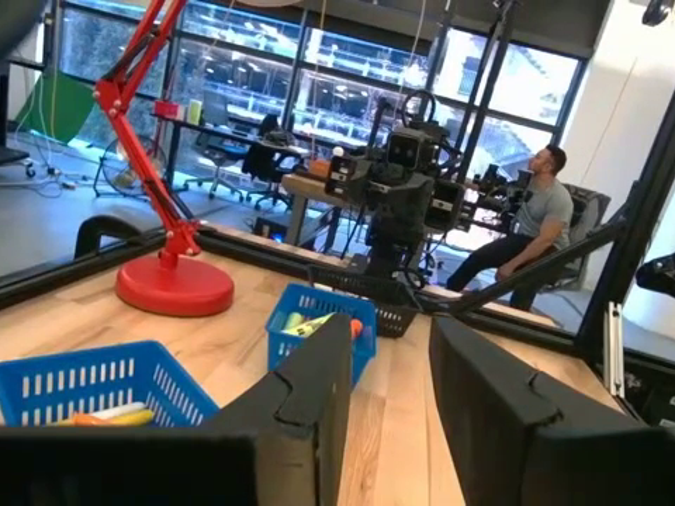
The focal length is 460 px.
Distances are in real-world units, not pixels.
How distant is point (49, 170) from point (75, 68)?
1.128 meters

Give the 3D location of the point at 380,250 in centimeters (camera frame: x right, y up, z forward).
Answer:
(7.1, 0.3, 74.8)

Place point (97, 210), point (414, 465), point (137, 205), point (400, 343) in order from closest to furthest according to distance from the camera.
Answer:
point (414, 465), point (400, 343), point (97, 210), point (137, 205)

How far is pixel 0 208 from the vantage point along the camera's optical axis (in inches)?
124.15

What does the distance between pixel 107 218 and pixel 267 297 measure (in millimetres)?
268

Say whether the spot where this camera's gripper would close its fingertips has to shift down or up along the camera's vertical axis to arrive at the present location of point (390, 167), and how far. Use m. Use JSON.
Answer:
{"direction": "up", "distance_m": 0.132}

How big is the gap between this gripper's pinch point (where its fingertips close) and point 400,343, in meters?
0.533

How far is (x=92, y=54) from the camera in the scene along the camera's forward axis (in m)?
4.276

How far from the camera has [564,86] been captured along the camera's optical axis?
3709 mm

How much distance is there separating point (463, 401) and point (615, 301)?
0.754m

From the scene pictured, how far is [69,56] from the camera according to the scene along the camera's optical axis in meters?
4.286

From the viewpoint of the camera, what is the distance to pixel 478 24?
143.58 inches

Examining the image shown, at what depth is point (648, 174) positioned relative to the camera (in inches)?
26.24

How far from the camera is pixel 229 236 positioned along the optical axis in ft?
2.806

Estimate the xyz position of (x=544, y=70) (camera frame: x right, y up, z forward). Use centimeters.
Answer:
(172.5, 151.3, 372.0)

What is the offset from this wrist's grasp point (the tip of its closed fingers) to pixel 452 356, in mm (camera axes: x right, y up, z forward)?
(9, 0, -22)

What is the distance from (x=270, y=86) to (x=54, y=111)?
1.784m

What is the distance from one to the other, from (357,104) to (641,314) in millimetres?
2917

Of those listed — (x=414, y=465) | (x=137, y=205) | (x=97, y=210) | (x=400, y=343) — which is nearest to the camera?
(x=414, y=465)

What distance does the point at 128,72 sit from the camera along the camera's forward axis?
60.1 centimetres

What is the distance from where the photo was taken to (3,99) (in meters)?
3.697

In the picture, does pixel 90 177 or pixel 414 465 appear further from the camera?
pixel 90 177

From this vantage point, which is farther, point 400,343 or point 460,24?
point 460,24

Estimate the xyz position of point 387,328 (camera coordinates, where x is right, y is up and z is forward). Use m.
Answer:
(0.070, -0.104, 0.629)

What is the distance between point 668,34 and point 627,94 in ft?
1.699

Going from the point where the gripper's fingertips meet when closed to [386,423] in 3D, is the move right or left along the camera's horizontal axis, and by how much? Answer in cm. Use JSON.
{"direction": "right", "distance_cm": 3.4}

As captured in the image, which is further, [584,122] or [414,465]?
[584,122]
